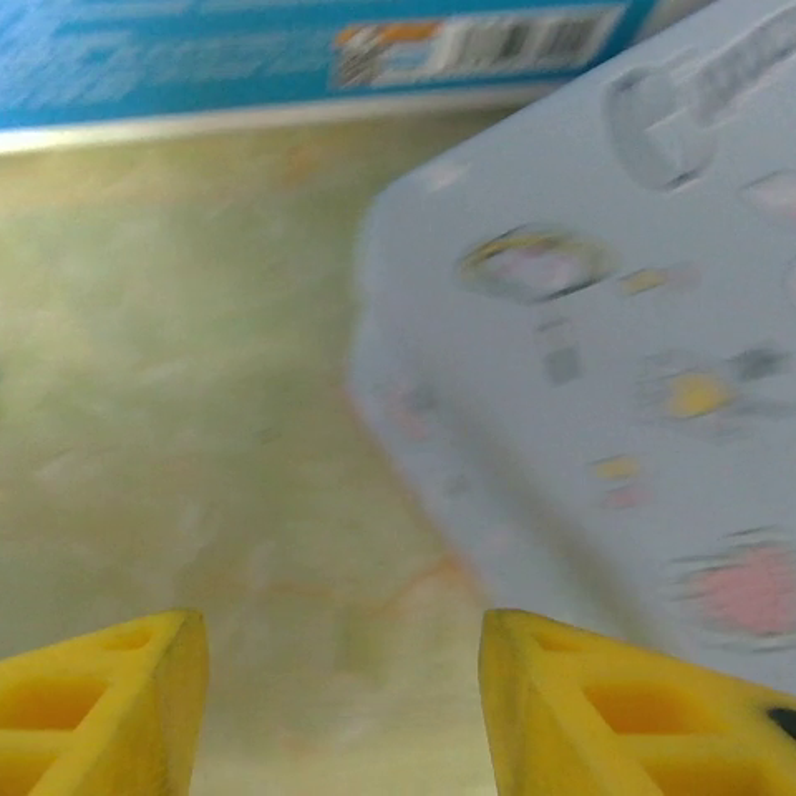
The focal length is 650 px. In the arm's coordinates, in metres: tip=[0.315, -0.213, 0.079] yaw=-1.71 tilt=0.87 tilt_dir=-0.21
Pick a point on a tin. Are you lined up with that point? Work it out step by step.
Tin: at (634, 332)
Spot straight below the gripper: (317, 616)
Offset right in the picture: about 0.043 m
Offset up in the picture: about 0.039 m
Picture right, in the arm's axes = (cos(yaw), sin(yaw)) = (cos(-1.71), sin(-1.71)) = (-0.139, -0.990)
Picture up, in the arm's axes = (-sin(yaw), cos(yaw)) = (0.990, -0.139)
Move = offset right * picture right + offset up * picture up = 0.043 * (-0.139, -0.990) + 0.039 * (0.990, -0.139) = (0.033, -0.048) m
New position = tip + move = (0.315, -0.213) + (0.033, -0.048) = (0.348, -0.261) m
Length of the move = sqrt(0.033^2 + (-0.048)^2) = 0.058 m
Lined up (within 0.02 m)? 0.058 >= 0.02, so no
